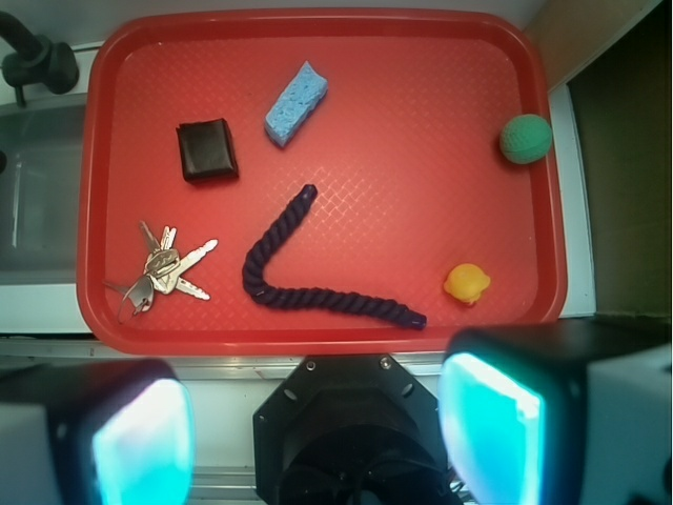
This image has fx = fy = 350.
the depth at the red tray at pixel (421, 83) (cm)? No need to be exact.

31 cm.

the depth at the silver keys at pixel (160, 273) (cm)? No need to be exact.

29 cm.

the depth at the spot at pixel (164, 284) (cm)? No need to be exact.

29 cm.

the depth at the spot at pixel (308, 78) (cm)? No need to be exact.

29 cm.

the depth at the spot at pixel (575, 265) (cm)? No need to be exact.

30 cm.

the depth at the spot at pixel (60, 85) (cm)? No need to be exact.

31 cm.

